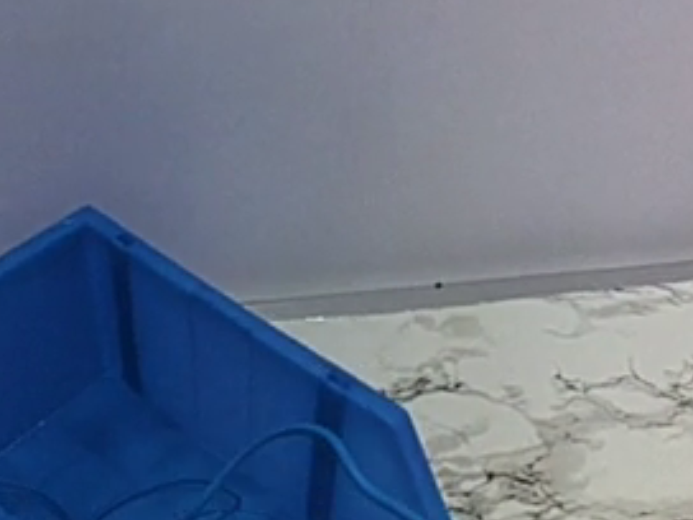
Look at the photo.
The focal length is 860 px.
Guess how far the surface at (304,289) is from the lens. 560 millimetres
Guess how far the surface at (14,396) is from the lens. 428 millimetres
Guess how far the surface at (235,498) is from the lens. 427 millimetres
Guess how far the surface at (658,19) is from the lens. 480 millimetres
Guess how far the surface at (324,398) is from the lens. 358 millimetres
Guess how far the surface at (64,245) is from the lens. 412 millimetres
